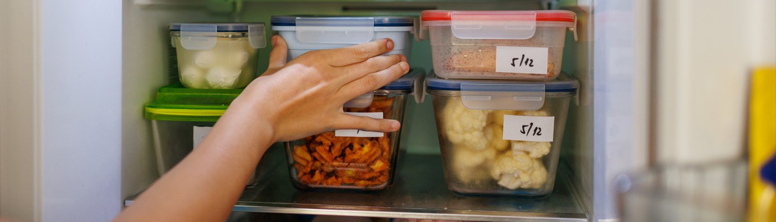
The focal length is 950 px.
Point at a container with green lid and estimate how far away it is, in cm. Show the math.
Pixel: (184, 121)
Edges: (154, 149), (241, 89)
Apparent span = sqrt((241 - 154)^2 + (149 - 89)^2) = 106 px
Real span ≈ 12.4 cm
Depth = focal length * real span / apparent span = 950 * 12.4 / 106 = 111.1 cm
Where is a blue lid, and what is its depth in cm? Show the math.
Pixel: (504, 84)
Edges: (426, 84), (578, 85)
Apparent span = sqrt((578 - 426)^2 + (85 - 84)^2) = 152 px
Real span ≈ 16.8 cm
Depth = focal length * real span / apparent span = 950 * 16.8 / 152 = 105.0 cm
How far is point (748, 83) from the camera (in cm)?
73.0
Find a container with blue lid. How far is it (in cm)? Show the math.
Pixel: (501, 134)
Edges: (439, 135), (562, 132)
Apparent span = sqrt((562 - 439)^2 + (135 - 132)^2) = 123 px
Real span ≈ 13.8 cm
Depth = focal length * real span / apparent span = 950 * 13.8 / 123 = 106.6 cm
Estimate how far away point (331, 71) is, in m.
1.032
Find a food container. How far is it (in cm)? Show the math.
Pixel: (496, 43)
Edges: (419, 32), (574, 35)
Apparent span = sqrt((574 - 419)^2 + (35 - 32)^2) = 155 px
Real span ≈ 17.1 cm
Depth = focal length * real span / apparent span = 950 * 17.1 / 155 = 104.8 cm
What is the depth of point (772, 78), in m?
0.716
